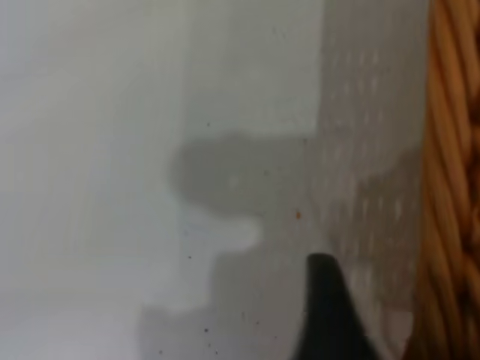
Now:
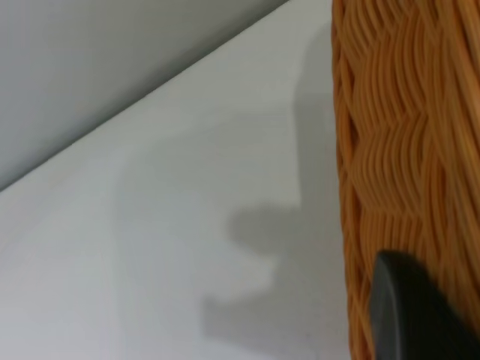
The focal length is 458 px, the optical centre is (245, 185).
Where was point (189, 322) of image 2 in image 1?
[32, 273]
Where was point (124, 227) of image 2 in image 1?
out of view
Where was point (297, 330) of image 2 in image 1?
[204, 297]
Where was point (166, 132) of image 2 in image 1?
out of view
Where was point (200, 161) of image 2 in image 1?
[77, 14]
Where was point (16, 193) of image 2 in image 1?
out of view
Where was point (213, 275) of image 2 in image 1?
[79, 201]
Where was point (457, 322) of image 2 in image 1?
on the gripper
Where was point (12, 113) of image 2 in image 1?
out of view
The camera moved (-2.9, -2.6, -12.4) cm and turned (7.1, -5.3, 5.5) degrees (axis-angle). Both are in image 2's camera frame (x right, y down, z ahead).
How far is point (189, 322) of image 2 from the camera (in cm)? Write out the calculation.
Same point in image 1: (32, 273)
Lens distortion: small
Without the rotation = (32, 273) rotated by (-7.1, 5.3, -5.5) degrees = (87, 347)
Parallax in x = 87 - 189 = -102 px
Pixels from centre = 87 - 245 = -158 px
Depth = (focal length × move right - pixels from centre × move ahead) / parallax = (458 × (-2.9) - (-158) × (-12.4)) / (-102) = (-1328.2 - 1959.2) / (-102) = -3287.4 / (-102) = 32.2 cm
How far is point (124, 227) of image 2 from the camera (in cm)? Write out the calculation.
Same point in image 1: out of view, so can't triangulate
Depth ≈ 34.7 cm
